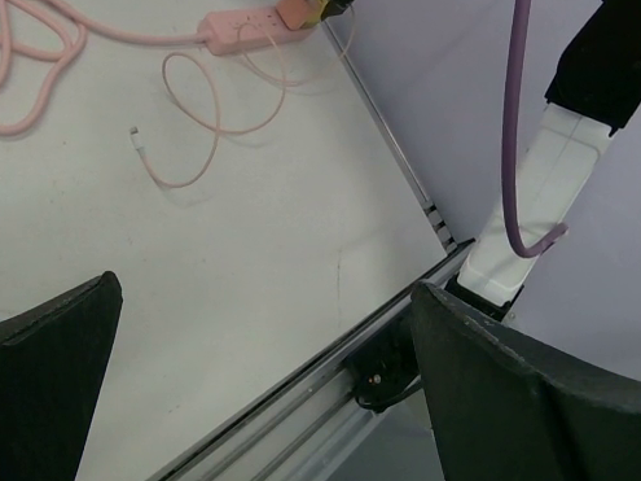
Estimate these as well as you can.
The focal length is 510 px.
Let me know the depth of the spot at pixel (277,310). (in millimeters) Somewhere near 525mm.
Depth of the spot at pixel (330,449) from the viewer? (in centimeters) I'd estimate 50.7cm.
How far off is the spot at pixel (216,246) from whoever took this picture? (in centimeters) The depth is 50.2cm.
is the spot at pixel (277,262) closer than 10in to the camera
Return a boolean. false
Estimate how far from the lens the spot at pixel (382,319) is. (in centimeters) Roughly 62.6cm.
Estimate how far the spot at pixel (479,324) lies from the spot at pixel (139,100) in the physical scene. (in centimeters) I'd say 47.9cm.
